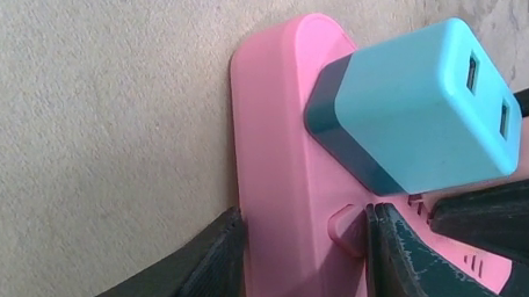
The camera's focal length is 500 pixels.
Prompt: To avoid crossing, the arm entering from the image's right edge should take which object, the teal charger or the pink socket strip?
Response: The teal charger

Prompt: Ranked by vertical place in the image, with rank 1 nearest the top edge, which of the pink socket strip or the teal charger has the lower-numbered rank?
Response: The teal charger

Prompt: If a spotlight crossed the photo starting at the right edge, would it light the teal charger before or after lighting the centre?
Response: Before

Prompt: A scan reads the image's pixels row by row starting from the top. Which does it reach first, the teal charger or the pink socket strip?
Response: The teal charger

